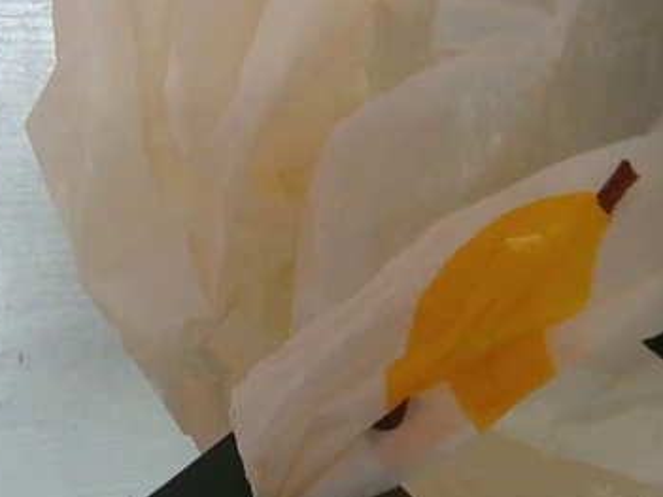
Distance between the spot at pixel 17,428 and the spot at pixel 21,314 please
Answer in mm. Estimated: 41 mm.
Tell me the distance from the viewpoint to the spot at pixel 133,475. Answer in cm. Estimated at 26.4 cm.
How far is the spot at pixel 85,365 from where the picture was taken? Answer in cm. 25.3 cm.
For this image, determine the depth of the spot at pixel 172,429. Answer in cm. Maybe 26.4 cm.
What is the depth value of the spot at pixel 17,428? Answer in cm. About 25.1 cm.
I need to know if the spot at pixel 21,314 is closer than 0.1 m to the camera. Nope.
